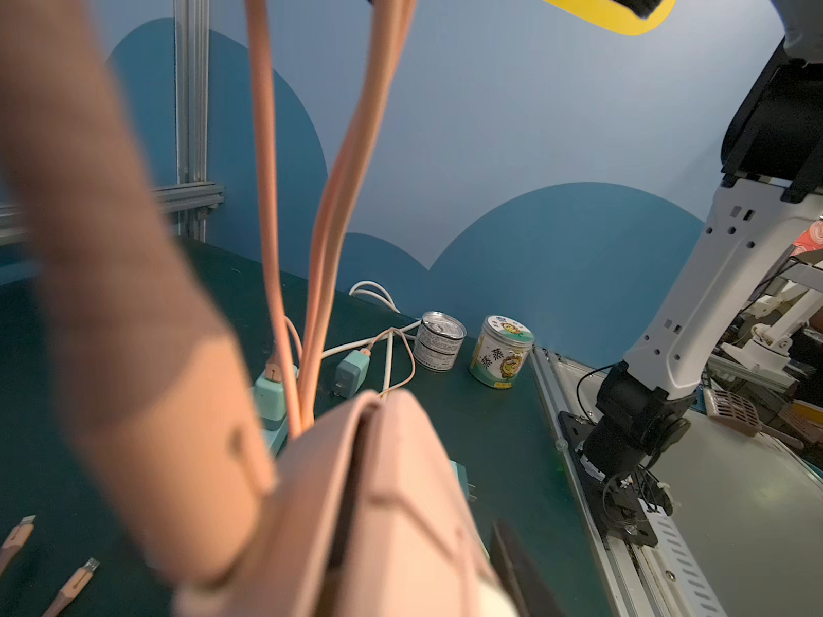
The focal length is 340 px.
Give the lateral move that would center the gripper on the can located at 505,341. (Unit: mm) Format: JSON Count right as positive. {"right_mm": 129}
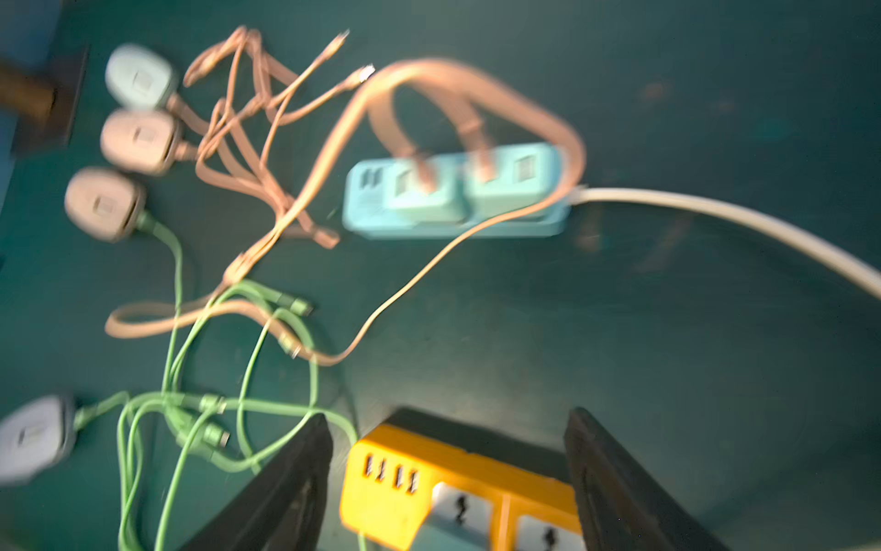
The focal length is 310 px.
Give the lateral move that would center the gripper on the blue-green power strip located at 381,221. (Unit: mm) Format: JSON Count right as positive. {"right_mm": -47}
